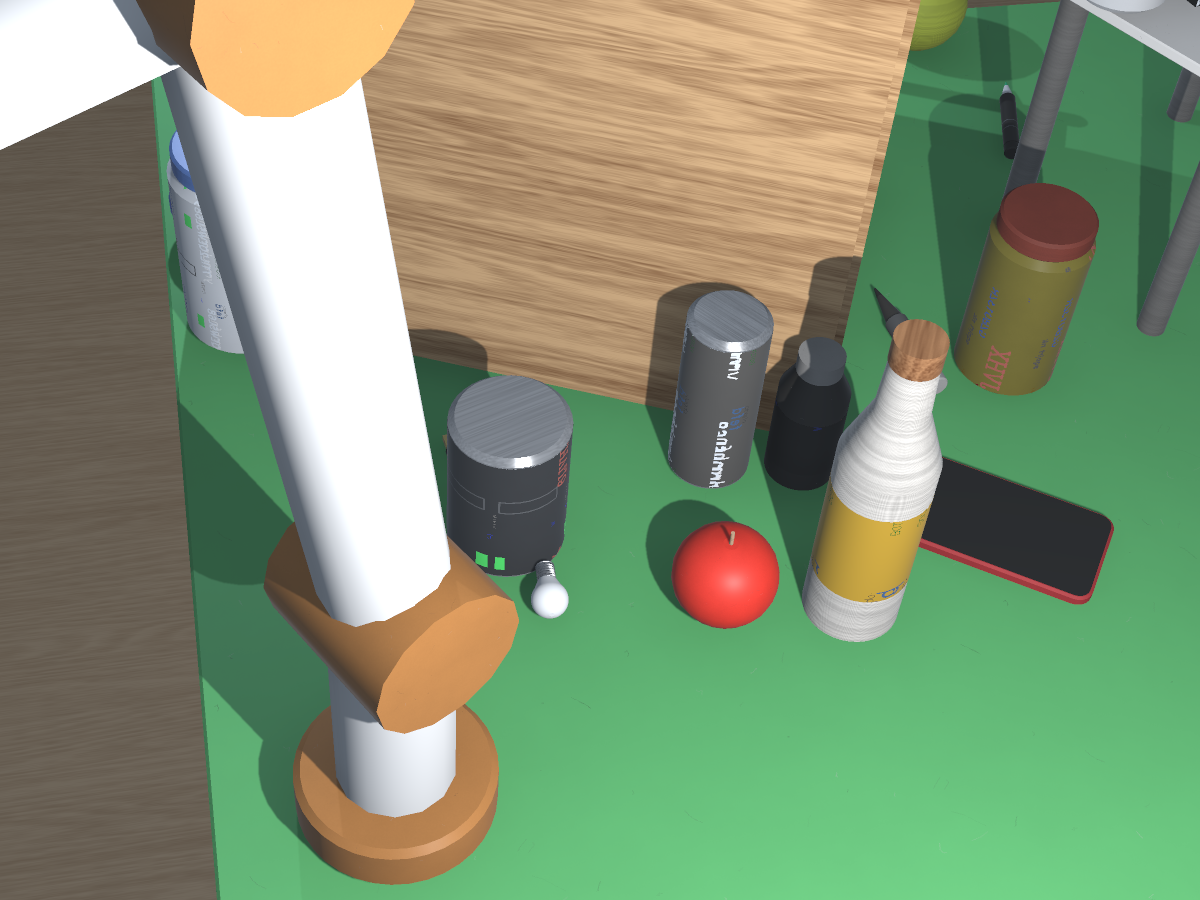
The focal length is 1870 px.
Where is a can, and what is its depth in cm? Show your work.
Pixel: (508, 473)
Edge pixels: (510, 375), (510, 576)
Size in the image = 576 - 375 = 201 px
Actual size ≈ 12.6 cm
Distance from the camera = focal length * actual size / size in the image = 1870 * 12.6 / 201 = 117.2 cm
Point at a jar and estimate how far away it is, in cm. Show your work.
Pixel: (1026, 288)
Edge pixels: (991, 391), (1059, 186)
Size in the image = sqrt((1059 - 991)^2 + (391 - 186)^2) = 216 px
Actual size ≈ 14.8 cm
Distance from the camera = focal length * actual size / size in the image = 1870 * 14.8 / 216 = 128.1 cm
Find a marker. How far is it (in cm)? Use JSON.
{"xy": [1009, 122], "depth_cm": 147.2}
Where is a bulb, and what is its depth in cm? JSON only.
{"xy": [548, 592], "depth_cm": 112.4}
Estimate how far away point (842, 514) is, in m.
1.069
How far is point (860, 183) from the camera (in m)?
1.086
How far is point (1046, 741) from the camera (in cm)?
110.3
